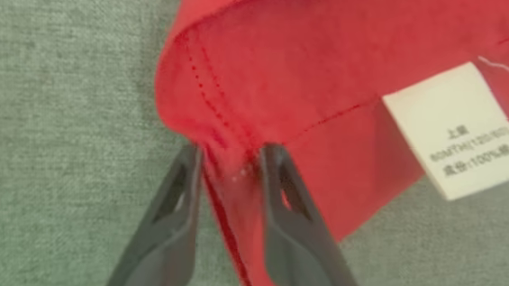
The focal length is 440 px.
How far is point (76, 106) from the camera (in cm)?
10.7
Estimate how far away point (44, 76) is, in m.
0.105
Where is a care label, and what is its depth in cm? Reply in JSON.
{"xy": [462, 138], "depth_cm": 11.2}
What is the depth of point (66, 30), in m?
0.106
